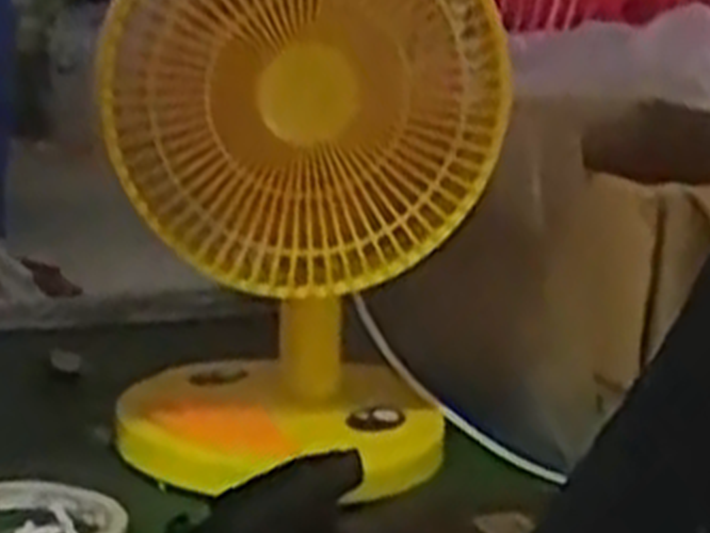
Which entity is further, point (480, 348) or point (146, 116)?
point (480, 348)

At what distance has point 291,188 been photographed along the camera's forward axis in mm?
798

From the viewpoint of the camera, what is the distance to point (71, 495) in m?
0.77

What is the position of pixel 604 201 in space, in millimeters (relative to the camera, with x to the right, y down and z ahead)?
(133, -35, 791)

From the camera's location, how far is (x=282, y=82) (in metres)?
0.78

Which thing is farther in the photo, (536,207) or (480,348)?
(480,348)

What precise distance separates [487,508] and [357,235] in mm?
161

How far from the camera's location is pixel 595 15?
2.35m

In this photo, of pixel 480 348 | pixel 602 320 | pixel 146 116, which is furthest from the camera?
pixel 480 348

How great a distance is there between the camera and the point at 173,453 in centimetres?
82.9

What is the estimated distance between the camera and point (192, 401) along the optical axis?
2.947 ft

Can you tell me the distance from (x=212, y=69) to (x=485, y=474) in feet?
0.92

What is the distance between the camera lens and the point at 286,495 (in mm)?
760

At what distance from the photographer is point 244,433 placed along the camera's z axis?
86.1 cm

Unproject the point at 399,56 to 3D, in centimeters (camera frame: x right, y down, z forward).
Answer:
(2.4, -11.2, 78.3)

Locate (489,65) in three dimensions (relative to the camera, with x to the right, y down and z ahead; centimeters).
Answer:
(7.3, -10.9, 79.7)

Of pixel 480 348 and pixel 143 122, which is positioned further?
pixel 480 348

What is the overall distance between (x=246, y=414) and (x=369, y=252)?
150 millimetres

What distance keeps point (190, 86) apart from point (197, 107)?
12 mm

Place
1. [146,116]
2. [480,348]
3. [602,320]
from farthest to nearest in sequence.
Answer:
[480,348] > [602,320] > [146,116]

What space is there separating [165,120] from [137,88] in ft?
0.09

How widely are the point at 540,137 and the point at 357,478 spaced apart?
0.682 ft

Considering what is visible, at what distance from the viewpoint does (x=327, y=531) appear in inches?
30.32
